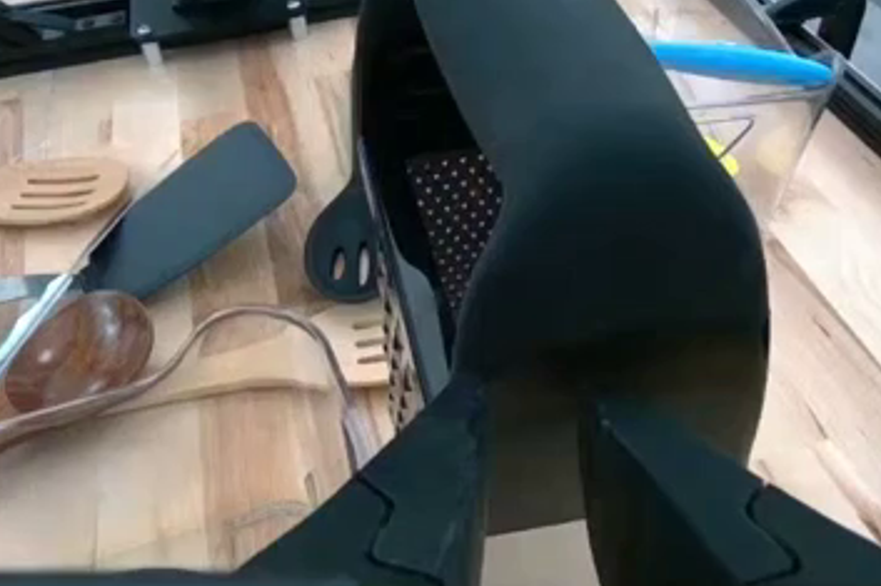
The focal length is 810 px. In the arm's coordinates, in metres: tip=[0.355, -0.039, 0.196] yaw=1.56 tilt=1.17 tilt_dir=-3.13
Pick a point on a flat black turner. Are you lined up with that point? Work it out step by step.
Flat black turner: at (195, 208)
Going straight down, the gripper lands at: (531, 511)
Gap right in the image: about -0.157 m
Gap up in the image: about 0.263 m
Image right, in the arm's axes = (cos(yaw), sin(yaw)) = (cos(1.56), sin(1.56)) = (0.011, 1.000)
Image up, in the arm's axes = (-sin(yaw), cos(yaw)) = (-1.000, 0.011)
Move = gap right * image right + gap up * image up = -0.157 * (0.011, 1.000) + 0.263 * (-1.000, 0.011) = (-0.265, -0.154) m
Target = tip + move = (0.355, -0.039) + (-0.265, -0.154) = (0.090, -0.193) m
Length of the move = sqrt((-0.265)^2 + (-0.154)^2) = 0.306 m
Lined up (within 0.02 m)? 0.306 >= 0.02, so no
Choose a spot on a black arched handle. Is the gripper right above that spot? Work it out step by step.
Black arched handle: at (557, 145)
Going straight down, the gripper lands at: (531, 511)
Gap right in the image: about 0.003 m
Gap up in the image: about 0.021 m
Image right, in the arm's axes = (cos(yaw), sin(yaw)) = (cos(1.56), sin(1.56)) = (0.011, 1.000)
Image up, in the arm's axes = (-sin(yaw), cos(yaw)) = (-1.000, 0.011)
Move = gap right * image right + gap up * image up = 0.003 * (0.011, 1.000) + 0.021 * (-1.000, 0.011) = (-0.021, 0.003) m
Target = tip + move = (0.355, -0.039) + (-0.021, 0.003) = (0.334, -0.036) m
Length of the move = sqrt((-0.021)^2 + 0.003^2) = 0.021 m
Lined up (within 0.02 m)? 0.021 >= 0.02, so no
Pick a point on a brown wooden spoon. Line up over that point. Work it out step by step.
Brown wooden spoon: at (83, 350)
Going straight down, the gripper lands at: (531, 511)
Gap right in the image: about -0.187 m
Gap up in the image: about 0.171 m
Image right, in the arm's axes = (cos(yaw), sin(yaw)) = (cos(1.56), sin(1.56)) = (0.011, 1.000)
Image up, in the arm's axes = (-sin(yaw), cos(yaw)) = (-1.000, 0.011)
Move = gap right * image right + gap up * image up = -0.187 * (0.011, 1.000) + 0.171 * (-1.000, 0.011) = (-0.173, -0.185) m
Target = tip + move = (0.355, -0.039) + (-0.173, -0.185) = (0.182, -0.224) m
Length of the move = sqrt((-0.173)^2 + (-0.185)^2) = 0.253 m
Already lined up (within 0.02 m)? 0.253 >= 0.02, so no
